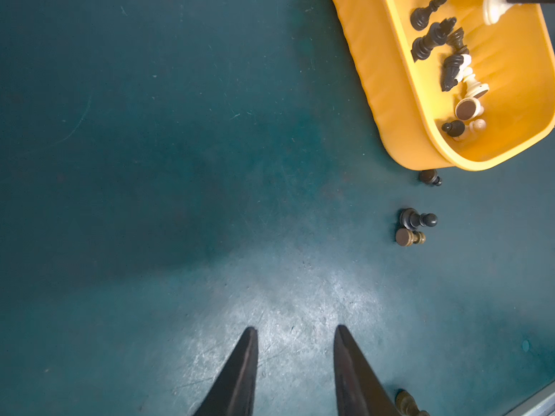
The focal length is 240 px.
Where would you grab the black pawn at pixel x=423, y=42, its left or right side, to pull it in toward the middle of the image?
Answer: Left
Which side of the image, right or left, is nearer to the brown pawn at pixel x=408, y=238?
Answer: Right
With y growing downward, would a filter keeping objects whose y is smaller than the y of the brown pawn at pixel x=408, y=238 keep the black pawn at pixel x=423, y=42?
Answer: Yes
